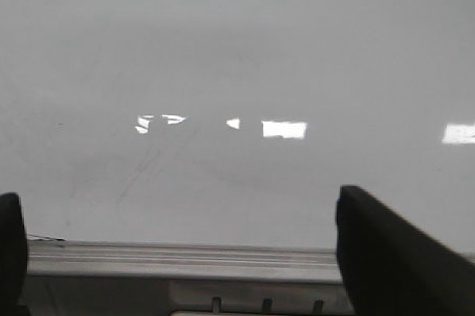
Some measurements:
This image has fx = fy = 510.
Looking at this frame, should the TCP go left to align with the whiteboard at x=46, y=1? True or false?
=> True
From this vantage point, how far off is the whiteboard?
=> About 11.9 inches
